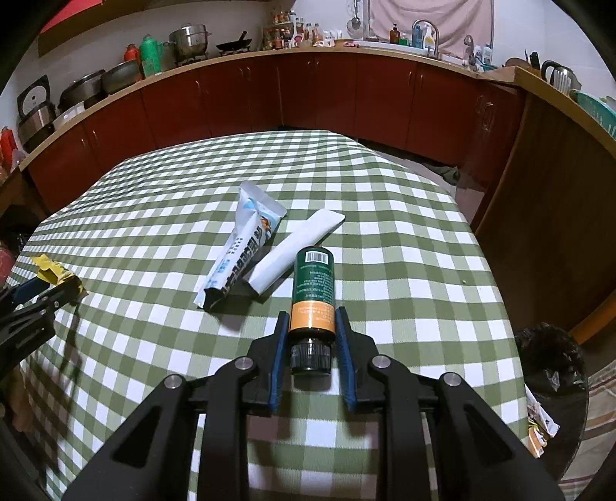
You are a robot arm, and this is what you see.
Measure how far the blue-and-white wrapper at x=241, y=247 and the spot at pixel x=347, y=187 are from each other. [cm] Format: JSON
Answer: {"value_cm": 13.0}
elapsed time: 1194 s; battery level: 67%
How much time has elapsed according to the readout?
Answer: The elapsed time is 1194 s.
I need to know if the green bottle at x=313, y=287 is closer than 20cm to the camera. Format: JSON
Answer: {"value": true}
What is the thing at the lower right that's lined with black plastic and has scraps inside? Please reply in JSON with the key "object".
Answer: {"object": "trash bin"}
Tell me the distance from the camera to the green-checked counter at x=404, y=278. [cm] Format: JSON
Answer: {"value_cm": 14.4}
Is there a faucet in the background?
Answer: Yes, there is.
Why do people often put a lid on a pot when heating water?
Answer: A lid keeps heat and steam in, so the water boils sooner.
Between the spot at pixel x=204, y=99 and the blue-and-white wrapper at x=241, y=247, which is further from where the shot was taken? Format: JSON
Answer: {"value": "spot at pixel x=204, y=99"}
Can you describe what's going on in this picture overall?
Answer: A dark gripper with two jaws reaches over a table covered in a checked cloth, with a small bottle between its jaws and some wrappers lying nearby. Behind the table is a kitchen with dark red cabinets and a worktop crowded with pots, bottles and other kitchen items.
